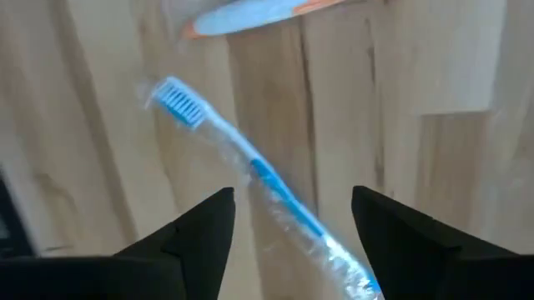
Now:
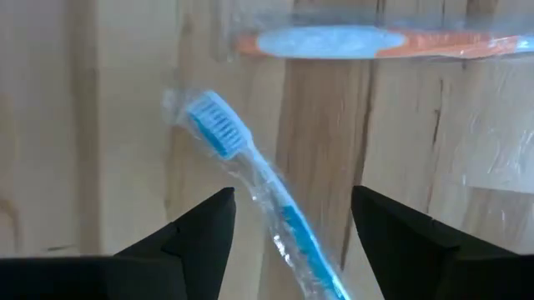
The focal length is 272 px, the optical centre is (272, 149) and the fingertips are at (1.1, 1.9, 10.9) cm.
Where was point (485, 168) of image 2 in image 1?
[429, 95]
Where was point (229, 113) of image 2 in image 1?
[188, 91]
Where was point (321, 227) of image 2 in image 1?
[289, 173]
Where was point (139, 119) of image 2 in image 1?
[126, 109]
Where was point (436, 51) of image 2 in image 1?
out of view
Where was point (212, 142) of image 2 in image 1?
[177, 117]
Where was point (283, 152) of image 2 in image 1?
[241, 114]
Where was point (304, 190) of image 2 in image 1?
[266, 142]
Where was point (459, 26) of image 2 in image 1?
out of view
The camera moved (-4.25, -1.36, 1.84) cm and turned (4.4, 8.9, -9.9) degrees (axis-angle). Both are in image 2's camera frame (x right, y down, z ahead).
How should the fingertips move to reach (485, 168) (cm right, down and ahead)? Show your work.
Match in image 1: (429, 95)
Lens distortion: small
Corrected for the turn = (429, 95) rotated by (-4.4, -8.9, 9.9) degrees = (381, 141)
Shift in x = 381 - 485 = -104 px
Pixels from centre = 381 - 272 = 109 px
Depth = (focal length * move right - pixels from centre * move ahead) / shift = (272 * (-4.25) - 109 * 1.84) / (-104) = (-1156 - 200.56) / (-104) = -1356.56 / (-104) = 13.0 cm
Right of the camera = (x - centre x) * depth / focal length = (485 - 272) * 13.0 / 272 = 10.2 cm
Down from the camera = (y - centre y) * depth / focal length = (168 - 149) * 13.0 / 272 = 0.9 cm
Offset = (right, down, depth) - fingertips = (10.2, 0.9, 13.0) - (1.1, 1.9, 10.9) = (9.1, -1.0, 2.1) cm
Between the fingers? no
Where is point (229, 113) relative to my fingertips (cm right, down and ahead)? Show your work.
Match in image 1: (188, 91)
Lens distortion: small
Corrected for the turn = (188, 91) rotated by (-4.4, -8.9, 9.9) degrees = (151, 92)
Shift in x = 151 - 229 = -78 px
Pixels from centre = 151 - 272 = -121 px
Depth = (focal length * move right - pixels from centre * move ahead) / shift = (272 * (-4.25) - (-121) * 1.84) / (-78) = (-1156 - (-222.64)) / (-78) = -933.36 / (-78) = 12.0 cm
Right of the camera = (x - centre x) * depth / focal length = (229 - 272) * 12.0 / 272 = -1.9 cm
Down from the camera = (y - centre y) * depth / focal length = (113 - 149) * 12.0 / 272 = -1.6 cm
Offset = (right, down, depth) - fingertips = (-1.9, -1.6, 12.0) - (1.1, 1.9, 10.9) = (-3.0, -3.5, 1.1) cm
Between the fingers? no
